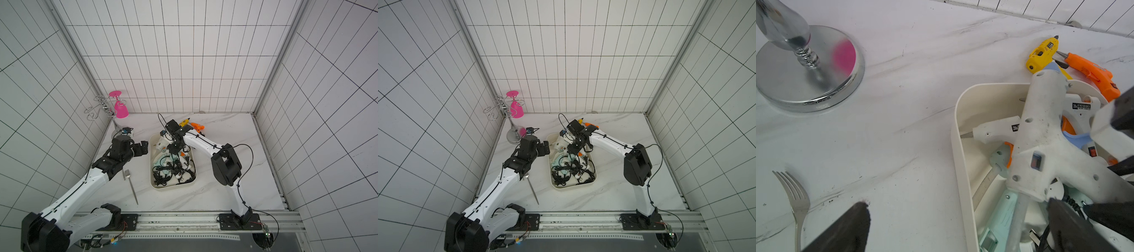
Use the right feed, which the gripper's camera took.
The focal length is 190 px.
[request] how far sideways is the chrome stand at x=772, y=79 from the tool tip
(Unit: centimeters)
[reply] Approximately 25.7 cm left.
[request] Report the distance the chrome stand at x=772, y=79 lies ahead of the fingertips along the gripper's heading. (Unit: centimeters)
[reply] 18.9 cm along the approach axis.
